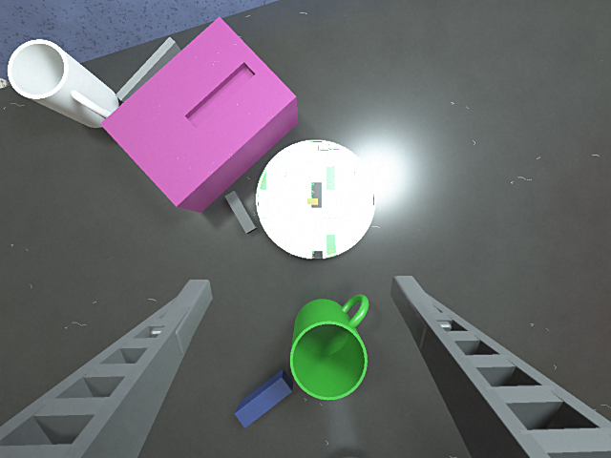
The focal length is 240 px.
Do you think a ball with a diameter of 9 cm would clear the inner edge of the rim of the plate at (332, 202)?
Yes.
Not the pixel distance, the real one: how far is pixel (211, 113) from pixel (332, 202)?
21 cm.
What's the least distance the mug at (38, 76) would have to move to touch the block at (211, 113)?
2 cm.
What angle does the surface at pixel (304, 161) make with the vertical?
89 deg.
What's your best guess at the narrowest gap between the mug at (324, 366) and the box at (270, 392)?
4 cm.
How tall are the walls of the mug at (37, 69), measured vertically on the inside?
8 cm.
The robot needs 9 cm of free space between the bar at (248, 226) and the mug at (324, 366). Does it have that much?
Yes.
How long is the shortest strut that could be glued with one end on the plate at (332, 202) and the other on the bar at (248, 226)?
1 cm.
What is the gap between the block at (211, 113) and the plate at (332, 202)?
2 cm.
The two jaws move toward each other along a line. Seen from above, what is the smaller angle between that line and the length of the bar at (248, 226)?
61 deg.
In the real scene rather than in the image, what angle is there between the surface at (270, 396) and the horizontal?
0 deg.
